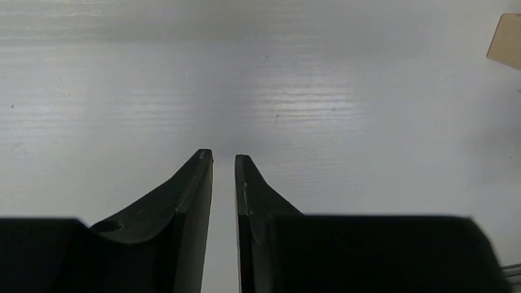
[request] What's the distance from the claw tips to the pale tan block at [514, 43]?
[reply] 20.4 cm
